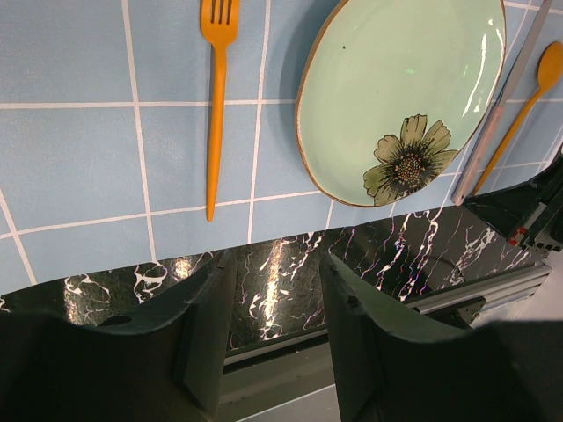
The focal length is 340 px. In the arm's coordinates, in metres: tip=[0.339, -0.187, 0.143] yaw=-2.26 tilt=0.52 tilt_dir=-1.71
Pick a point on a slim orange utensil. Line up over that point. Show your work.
Slim orange utensil: at (220, 13)
Where the gripper would land: (201, 149)
Gap right in the image ≈ 0.021 m
Gap up in the image ≈ 0.085 m
Image right, in the arm's axes = (cos(yaw), sin(yaw)) = (cos(-2.26), sin(-2.26)) = (-0.636, -0.772)
Image up, in the arm's axes = (-sin(yaw), cos(yaw)) = (0.772, -0.636)
Move = gap right × image right + gap up × image up = 0.021 × (-0.636, -0.772) + 0.085 × (0.772, -0.636) = (0.052, -0.070) m
New position = tip + move = (0.339, -0.187) + (0.052, -0.070) = (0.391, -0.257) m
Length of the move = √(0.052² + (-0.070)²) = 0.087 m
Already lined up (within 0.02 m)? 0.087 ≥ 0.02, so no
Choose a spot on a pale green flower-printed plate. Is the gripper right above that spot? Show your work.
Pale green flower-printed plate: at (401, 75)
Where the gripper would land: (201, 149)
Gap right in the image ≈ 0.164 m
Gap up in the image ≈ 0.040 m
Image right, in the arm's axes = (cos(yaw), sin(yaw)) = (cos(-2.26), sin(-2.26)) = (-0.636, -0.772)
Image up, in the arm's axes = (-sin(yaw), cos(yaw)) = (0.772, -0.636)
Move = gap right × image right + gap up × image up = 0.164 × (-0.636, -0.772) + 0.040 × (0.772, -0.636) = (-0.073, -0.152) m
New position = tip + move = (0.339, -0.187) + (-0.073, -0.152) = (0.266, -0.339) m
Length of the move = √((-0.073)² + (-0.152)²) = 0.169 m
Lined up (within 0.02 m)? 0.169 ≥ 0.02, so no
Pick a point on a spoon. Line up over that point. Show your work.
Spoon: at (550, 70)
Where the gripper would land: (201, 149)
Gap right in the image ≈ 0.364 m
Gap up in the image ≈ 0.028 m
Image right, in the arm's axes = (cos(yaw), sin(yaw)) = (cos(-2.26), sin(-2.26)) = (-0.636, -0.772)
Image up, in the arm's axes = (-sin(yaw), cos(yaw)) = (0.772, -0.636)
Move = gap right × image right + gap up × image up = 0.364 × (-0.636, -0.772) + 0.028 × (0.772, -0.636) = (-0.210, -0.299) m
New position = tip + move = (0.339, -0.187) + (-0.210, -0.299) = (0.129, -0.486) m
Length of the move = √((-0.210)² + (-0.299)²) = 0.365 m
Already lined up (within 0.02 m)? 0.365 ≥ 0.02, so no
